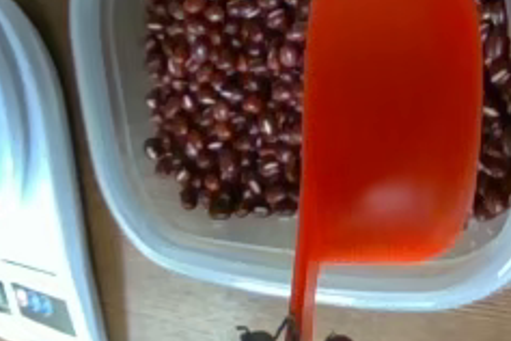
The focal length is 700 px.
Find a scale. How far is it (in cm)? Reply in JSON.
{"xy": [18, 242], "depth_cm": 39.5}
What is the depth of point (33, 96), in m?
0.36
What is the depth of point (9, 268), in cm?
41.2
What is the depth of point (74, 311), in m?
0.38
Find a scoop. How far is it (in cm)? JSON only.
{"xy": [391, 67], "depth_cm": 10.1}
